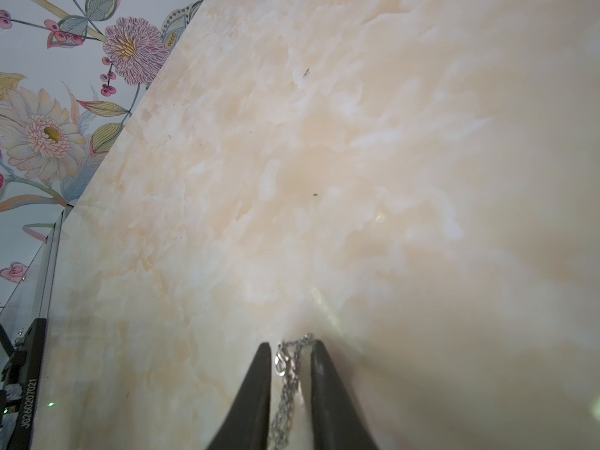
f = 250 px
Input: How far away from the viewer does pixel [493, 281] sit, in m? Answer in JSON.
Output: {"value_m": 0.078}
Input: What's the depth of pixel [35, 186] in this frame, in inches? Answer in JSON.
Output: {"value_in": 15.9}
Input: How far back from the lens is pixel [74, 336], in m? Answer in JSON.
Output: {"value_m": 0.238}
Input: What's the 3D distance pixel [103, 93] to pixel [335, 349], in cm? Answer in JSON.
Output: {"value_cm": 49.9}
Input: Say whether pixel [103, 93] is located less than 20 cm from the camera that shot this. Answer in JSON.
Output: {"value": false}
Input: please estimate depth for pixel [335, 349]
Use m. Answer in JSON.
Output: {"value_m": 0.097}
